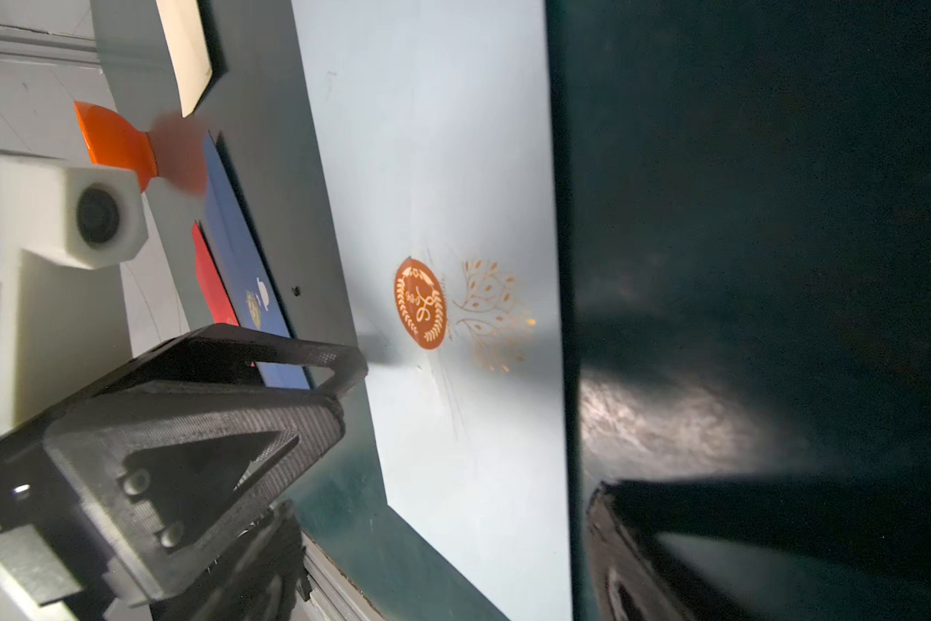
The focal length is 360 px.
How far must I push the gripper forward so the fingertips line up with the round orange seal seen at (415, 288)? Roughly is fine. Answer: 6 cm
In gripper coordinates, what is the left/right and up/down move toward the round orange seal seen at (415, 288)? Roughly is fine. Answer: left 1 cm; up 4 cm
